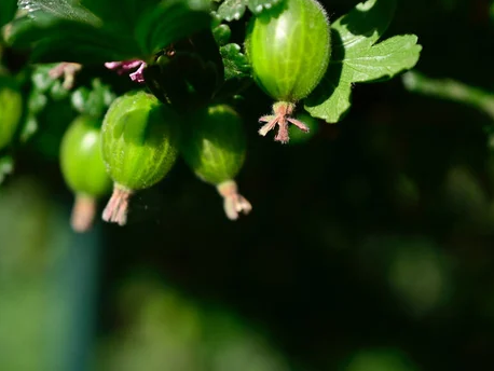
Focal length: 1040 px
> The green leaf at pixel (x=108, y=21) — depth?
14.8 cm
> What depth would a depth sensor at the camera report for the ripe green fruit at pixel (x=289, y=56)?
15.3 cm
